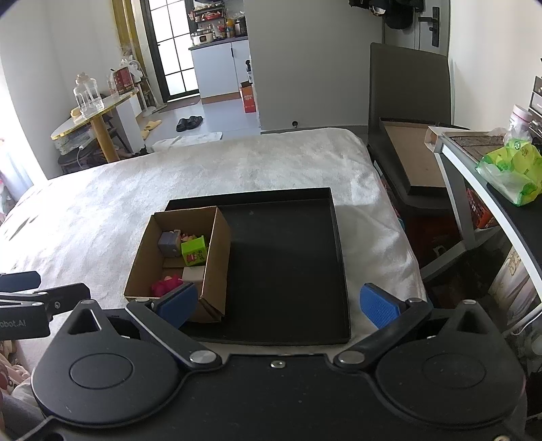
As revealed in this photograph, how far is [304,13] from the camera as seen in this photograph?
1145mm

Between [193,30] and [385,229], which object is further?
[193,30]

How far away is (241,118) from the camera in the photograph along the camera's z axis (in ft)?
6.957

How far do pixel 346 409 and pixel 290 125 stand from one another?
1.828 metres

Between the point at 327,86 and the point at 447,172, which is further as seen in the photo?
the point at 327,86

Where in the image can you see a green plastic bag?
[511,169]

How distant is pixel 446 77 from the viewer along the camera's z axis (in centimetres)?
71.5

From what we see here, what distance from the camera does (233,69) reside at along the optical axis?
7.681ft

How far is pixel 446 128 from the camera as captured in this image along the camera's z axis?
0.364 metres

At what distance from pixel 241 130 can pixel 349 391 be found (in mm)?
2078

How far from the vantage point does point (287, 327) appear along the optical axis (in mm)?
380

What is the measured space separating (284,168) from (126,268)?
0.487 m

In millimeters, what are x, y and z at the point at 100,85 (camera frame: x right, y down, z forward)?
(-1353, -1048, 1357)

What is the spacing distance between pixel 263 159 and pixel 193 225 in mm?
359

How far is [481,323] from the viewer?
0.061 m

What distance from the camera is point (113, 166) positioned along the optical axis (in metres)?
0.880

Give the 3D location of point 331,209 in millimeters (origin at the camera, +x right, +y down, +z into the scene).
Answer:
(113, -29, 528)

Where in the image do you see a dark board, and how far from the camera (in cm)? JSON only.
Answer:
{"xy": [285, 266], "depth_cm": 46.1}

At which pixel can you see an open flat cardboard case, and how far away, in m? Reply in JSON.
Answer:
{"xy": [411, 159], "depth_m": 0.650}

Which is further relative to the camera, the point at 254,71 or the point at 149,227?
the point at 254,71
